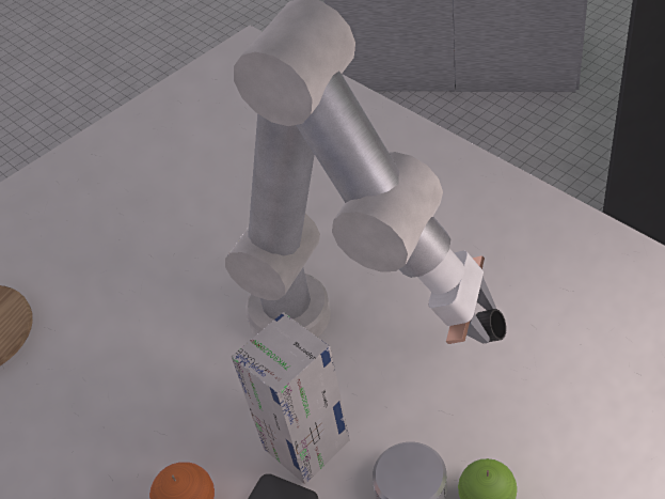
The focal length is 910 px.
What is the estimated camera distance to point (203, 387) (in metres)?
1.189

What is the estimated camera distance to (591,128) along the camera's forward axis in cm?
239.7

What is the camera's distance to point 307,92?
2.755 feet

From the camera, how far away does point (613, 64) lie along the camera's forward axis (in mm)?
2565

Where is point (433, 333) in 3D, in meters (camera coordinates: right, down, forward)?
(0.134, 0.111, 1.200)

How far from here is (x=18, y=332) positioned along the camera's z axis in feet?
4.171

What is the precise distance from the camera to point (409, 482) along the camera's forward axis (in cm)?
102.4

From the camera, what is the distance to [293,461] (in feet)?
3.450

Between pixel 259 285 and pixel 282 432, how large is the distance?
0.201 metres

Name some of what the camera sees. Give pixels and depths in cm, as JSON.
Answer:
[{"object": "cap", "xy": [493, 324], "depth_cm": 106.4}, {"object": "box", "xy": [293, 395], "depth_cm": 95.8}, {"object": "can", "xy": [411, 478], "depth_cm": 102.8}]

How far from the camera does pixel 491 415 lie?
3.635 ft

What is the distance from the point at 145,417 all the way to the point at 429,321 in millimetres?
387

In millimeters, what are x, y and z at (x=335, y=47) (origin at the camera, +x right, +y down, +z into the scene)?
(3, -192, 867)
